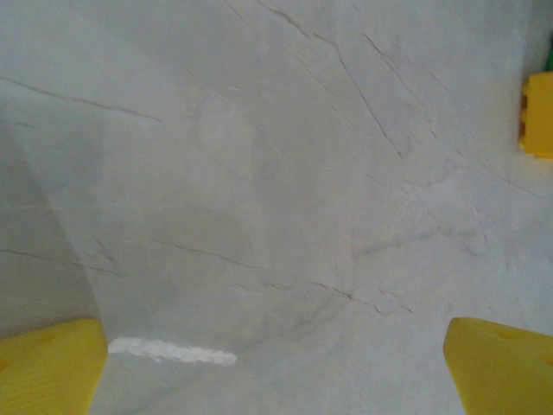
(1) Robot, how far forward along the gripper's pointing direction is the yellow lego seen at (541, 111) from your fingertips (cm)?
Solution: 13.8
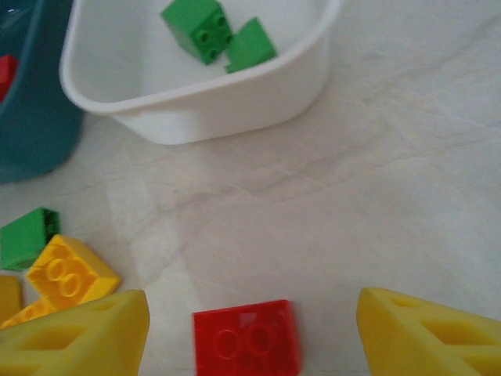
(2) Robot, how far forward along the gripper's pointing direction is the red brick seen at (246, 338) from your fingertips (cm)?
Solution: 2.8
